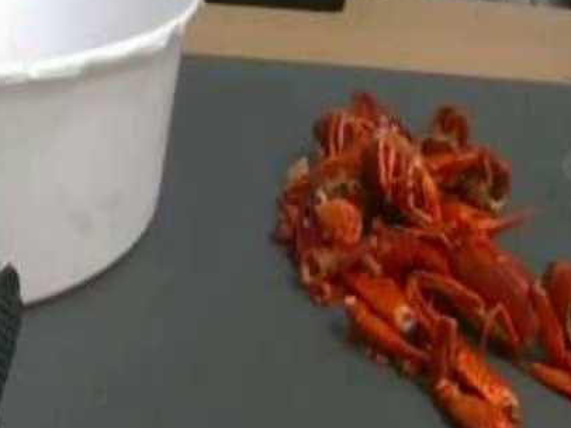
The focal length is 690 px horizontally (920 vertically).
Q1. How far away does pixel 350,196 sit from the point where this was shot? (Unit: millimeters) A rough figure will do.
A1. 372

Q2. How far away does pixel 539,234 sit from the point where this was shot? (Unit: millimeters) A rough figure will do.
A2. 398

Q3. How far away does pixel 469,352 sit from the point where this was shot? (Unit: millimeters) A rough figure will do.
A3. 288

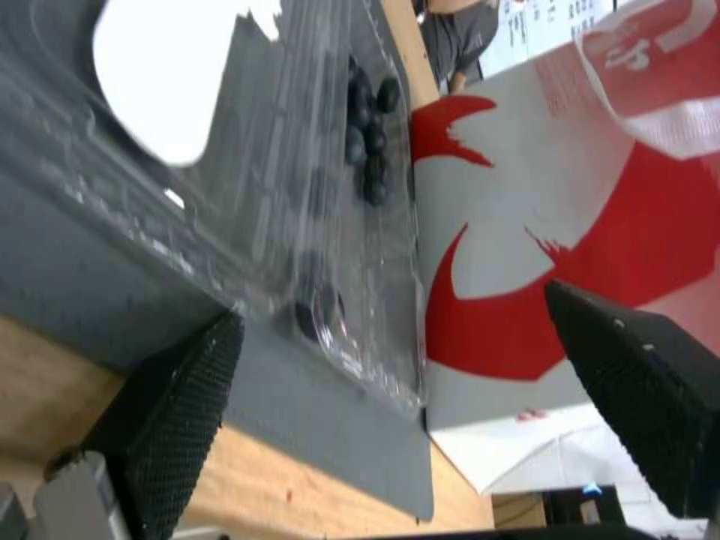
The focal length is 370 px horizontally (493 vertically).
Q4. How far away does pixel 679,454 sit from the point where this was shot? (Unit: millimeters) A rough figure will do.
A4. 71

Q5. How far away does pixel 632,323 sit from the point where this was shot? (Unit: millimeters) A rough figure will do.
A5. 86

Q6. How far away does pixel 395,496 sit from the point where this was shot? (Unit: millimeters) A rough figure will do.
A6. 201

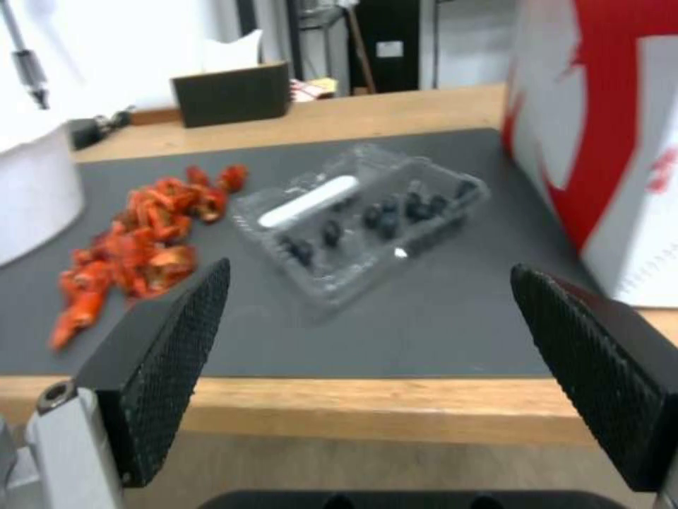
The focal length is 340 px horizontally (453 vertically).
Q7. How far away does pixel 126,203 sit from the point where this was shot? (Unit: millimeters) A rough figure will do.
A7. 465

Q8. How far away does pixel 397,37 sit from the point where this was shot? (Unit: millimeters) A rough figure will do.
A8. 2481

Q9. How far away does pixel 489,336 sit from the point where this was shot? (Unit: millimeters) A rough figure will do.
A9. 241

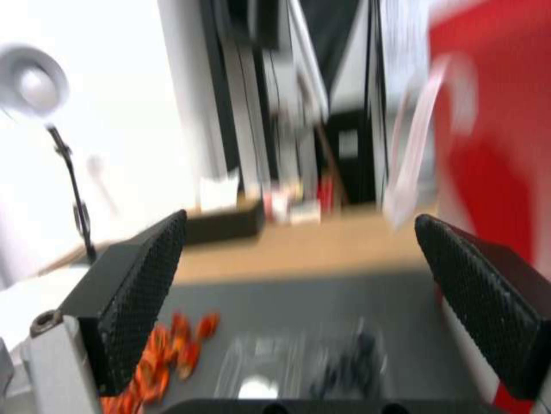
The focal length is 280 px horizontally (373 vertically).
Q10. How far away does pixel 83,380 sit from the point where this was shot? (Unit: millimeters) A rough figure will do.
A10. 60

Q11. How far away does pixel 210,314 sit from the point where this was shot? (Unit: millimeters) A rough figure will do.
A11. 453

Q12. How far away does pixel 144,106 sit from the point where this was shot? (Unit: millimeters) A rough figure will do.
A12. 791

